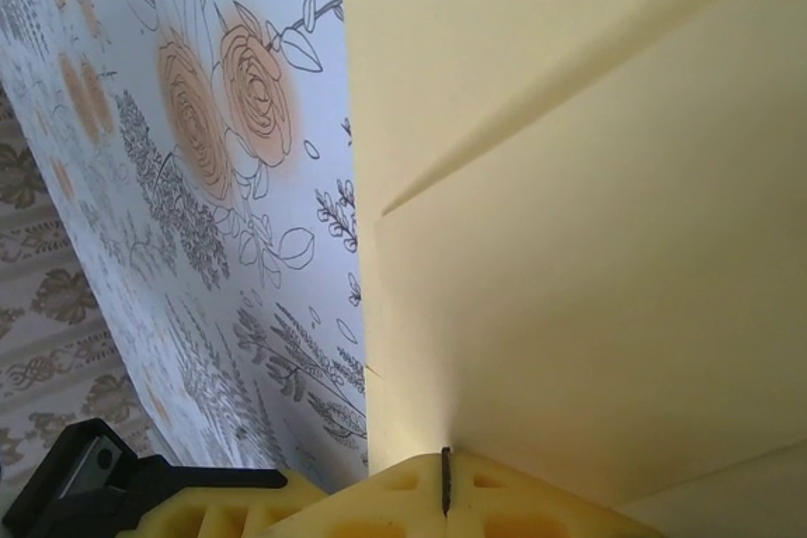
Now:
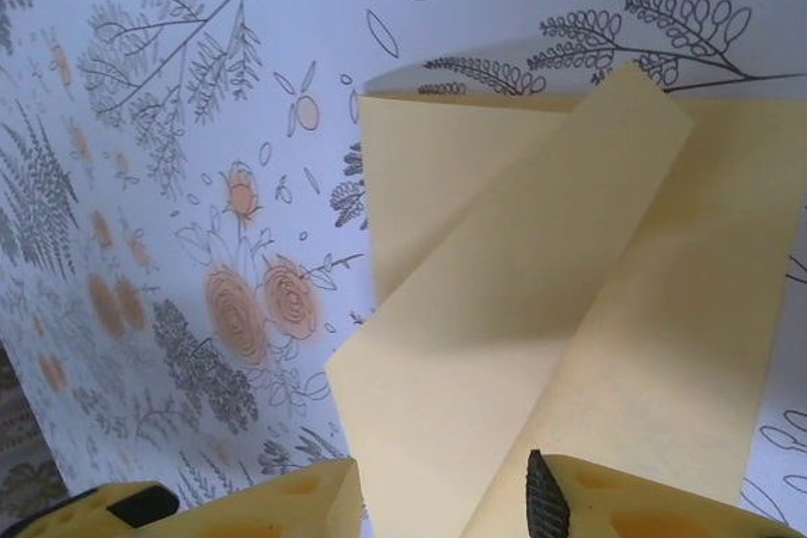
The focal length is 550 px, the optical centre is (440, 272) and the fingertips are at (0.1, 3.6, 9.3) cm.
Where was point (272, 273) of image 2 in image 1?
[230, 40]
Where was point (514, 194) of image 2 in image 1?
out of view
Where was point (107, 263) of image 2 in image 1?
[68, 35]
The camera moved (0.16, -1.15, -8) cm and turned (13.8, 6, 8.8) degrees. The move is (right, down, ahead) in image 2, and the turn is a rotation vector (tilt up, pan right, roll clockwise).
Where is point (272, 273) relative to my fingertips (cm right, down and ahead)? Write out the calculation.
Same point in image 1: (230, 40)
Lens distortion: small
Corrected for the turn = (230, 40) rotated by (-13.8, -6, -8.8) degrees = (154, 214)
Shift in x = 154 - 272 = -118 px
Pixels from centre = 154 - 440 = -286 px
Depth = (focal length × move right - pixels from centre × move ahead) / shift = (550 × 0.16 - (-286) × (-8)) / (-118) = (88 - 2288) / (-118) = -2200 / (-118) = 18.6 cm
Right of the camera = (x - centre x) × depth / focal length = (272 - 440) × 18.6 / 550 = -5.7 cm
Down from the camera = (y - centre y) × depth / focal length = (273 - 272) × 18.6 / 550 = 0.0 cm
From the fingertips = (right, down, depth) - fingertips = (-5.7, 0.0, 18.6) - (0.1, 3.6, 9.3) = (-5.8, -3.6, 9.3) cm
Between the fingers? no
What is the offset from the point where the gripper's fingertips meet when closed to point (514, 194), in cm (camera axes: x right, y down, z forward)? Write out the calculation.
Same point in image 1: out of view, so can't triangulate
Depth by eye ≈ 10.7 cm
Right of the camera = (x - centre x) × depth / focal length = (514 - 440) × 10.7 / 550 = 1.4 cm
Down from the camera = (y - centre y) × depth / focal length = (194 - 272) × 10.7 / 550 = -1.5 cm
From the fingertips = (right, down, depth) - fingertips = (1.4, -1.5, 10.7) - (0.1, 3.6, 9.3) = (1.3, -5.1, 1.4) cm
Between the fingers? no
